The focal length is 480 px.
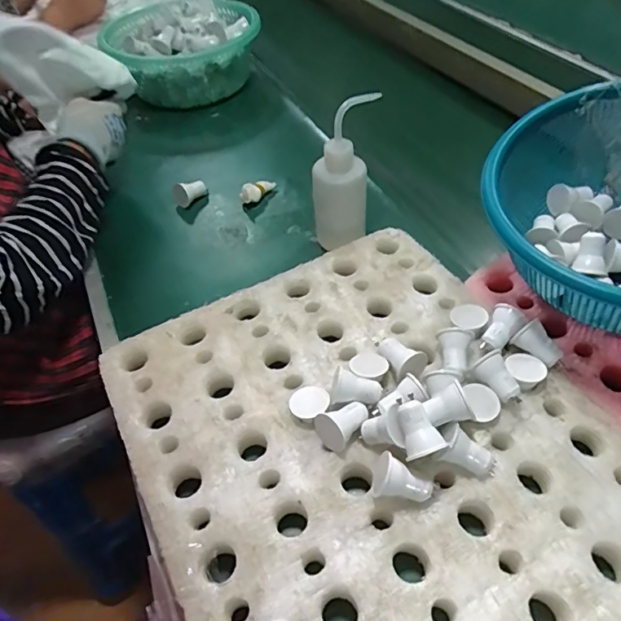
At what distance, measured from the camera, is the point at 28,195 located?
0.551 metres

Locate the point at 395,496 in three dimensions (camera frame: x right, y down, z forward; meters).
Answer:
(0.066, 0.145, 0.372)

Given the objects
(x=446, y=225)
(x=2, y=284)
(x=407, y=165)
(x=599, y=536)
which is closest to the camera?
(x=599, y=536)

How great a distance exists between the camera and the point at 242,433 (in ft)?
1.374

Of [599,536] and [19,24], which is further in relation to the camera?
[19,24]

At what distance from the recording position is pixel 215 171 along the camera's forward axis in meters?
0.759

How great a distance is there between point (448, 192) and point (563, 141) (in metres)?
0.851

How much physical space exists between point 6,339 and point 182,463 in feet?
1.071

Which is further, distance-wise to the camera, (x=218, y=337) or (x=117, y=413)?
(x=218, y=337)

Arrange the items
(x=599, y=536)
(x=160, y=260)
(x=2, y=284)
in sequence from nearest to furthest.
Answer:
1. (x=599, y=536)
2. (x=2, y=284)
3. (x=160, y=260)

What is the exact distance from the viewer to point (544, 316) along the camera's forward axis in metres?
0.473

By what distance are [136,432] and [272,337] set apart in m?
0.150

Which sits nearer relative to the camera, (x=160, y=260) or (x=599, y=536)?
(x=599, y=536)

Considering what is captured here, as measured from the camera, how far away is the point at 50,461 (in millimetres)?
711

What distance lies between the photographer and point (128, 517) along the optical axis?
2.846ft

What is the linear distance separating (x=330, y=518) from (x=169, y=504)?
4.97 inches

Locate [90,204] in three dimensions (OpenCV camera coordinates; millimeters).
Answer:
(-276, -132, 611)

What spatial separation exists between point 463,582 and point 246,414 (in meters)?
0.212

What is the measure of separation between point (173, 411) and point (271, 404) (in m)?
0.088

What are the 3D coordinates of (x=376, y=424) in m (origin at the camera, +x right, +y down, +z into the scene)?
(0.053, 0.093, 0.389)

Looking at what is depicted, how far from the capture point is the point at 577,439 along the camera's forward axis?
0.407 m

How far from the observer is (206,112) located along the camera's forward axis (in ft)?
2.848

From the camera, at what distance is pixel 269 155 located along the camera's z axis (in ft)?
2.610
